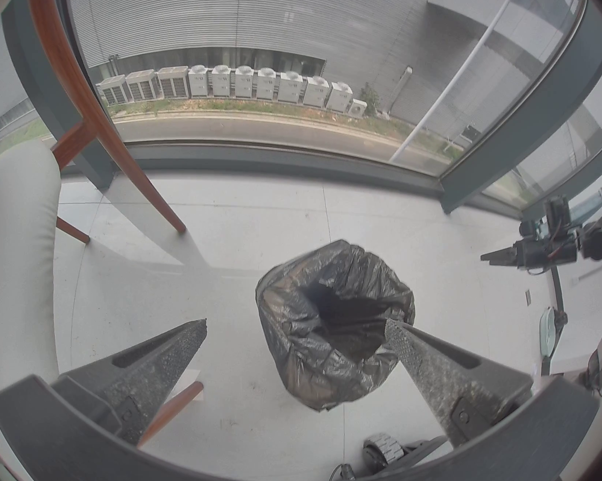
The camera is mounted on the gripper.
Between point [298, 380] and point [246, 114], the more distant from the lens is point [246, 114].
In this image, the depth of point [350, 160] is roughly 27.1 in.
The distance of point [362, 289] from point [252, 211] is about 15.7 in.
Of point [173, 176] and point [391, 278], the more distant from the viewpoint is point [173, 176].
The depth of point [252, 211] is 22.5 in.
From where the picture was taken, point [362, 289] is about 12.6 in away.
